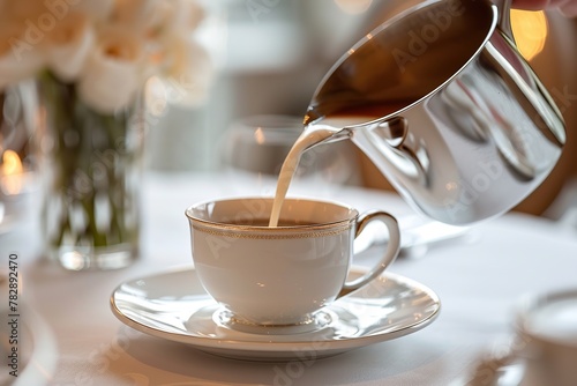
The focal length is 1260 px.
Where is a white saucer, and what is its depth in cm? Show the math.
Pixel: (222, 338)
Edges: (113, 312), (432, 319)
Span in pixels = sqrt((432 - 113)**2 + (319 - 312)**2) = 319 px
Real span ~ 16.2 cm
Depth = focal length * real span / span in pixels = 1260 * 16.2 / 319 = 64.0 cm
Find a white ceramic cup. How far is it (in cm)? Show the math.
Pixel: (280, 255)
Edges: (193, 258), (396, 253)
Span in pixels = sqrt((396 - 193)**2 + (258 - 253)**2) = 203 px
Real span ~ 10.0 cm
Depth = focal length * real span / span in pixels = 1260 * 10.0 / 203 = 62.1 cm
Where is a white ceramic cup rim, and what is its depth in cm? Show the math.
Pixel: (268, 201)
Edges: (185, 213), (358, 215)
Span in pixels = sqrt((358 - 185)**2 + (215 - 213)**2) = 173 px
Real span ~ 9.0 cm
Depth = focal length * real span / span in pixels = 1260 * 9.0 / 173 = 65.5 cm
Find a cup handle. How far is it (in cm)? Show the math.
Pixel: (387, 253)
Edges: (350, 292), (389, 214)
Span in pixels = sqrt((389 - 350)**2 + (292 - 214)**2) = 87 px
Real span ~ 4.6 cm
Depth = focal length * real span / span in pixels = 1260 * 4.6 / 87 = 66.6 cm
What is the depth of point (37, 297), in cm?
72.3
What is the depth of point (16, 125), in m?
0.871
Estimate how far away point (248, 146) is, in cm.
89.3
